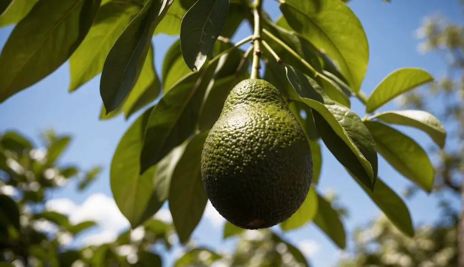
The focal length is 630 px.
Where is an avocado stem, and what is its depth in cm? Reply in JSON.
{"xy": [307, 64], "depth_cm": 52.3}
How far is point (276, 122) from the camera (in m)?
0.442
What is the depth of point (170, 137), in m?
0.537
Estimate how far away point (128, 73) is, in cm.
44.0
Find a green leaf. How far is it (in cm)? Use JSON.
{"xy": [339, 126], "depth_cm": 43.1}
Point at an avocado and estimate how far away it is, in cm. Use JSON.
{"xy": [256, 158], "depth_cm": 42.2}
